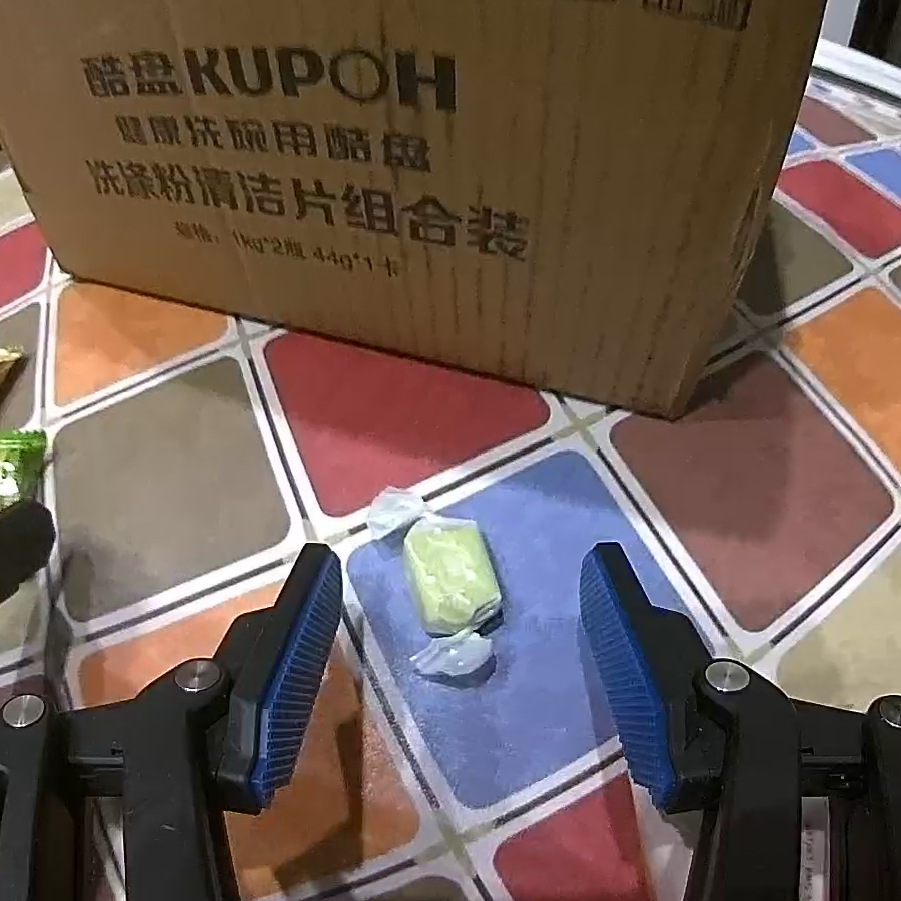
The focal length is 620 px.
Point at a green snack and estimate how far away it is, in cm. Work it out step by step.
Location: (448, 562)
Endpoints: (410, 583), (488, 559)
Apparent span = √((488 - 410)² + (583 - 559)²) = 82 px
Physical span ≈ 1.8 cm
Distance from the camera = focal length · physical span / apparent span = 620 · 1.8 / 82 = 13.6 cm
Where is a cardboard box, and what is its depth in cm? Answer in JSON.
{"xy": [426, 56], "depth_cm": 10.1}
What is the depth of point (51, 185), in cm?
16.4
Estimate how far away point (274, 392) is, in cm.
17.3
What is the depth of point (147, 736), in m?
0.06
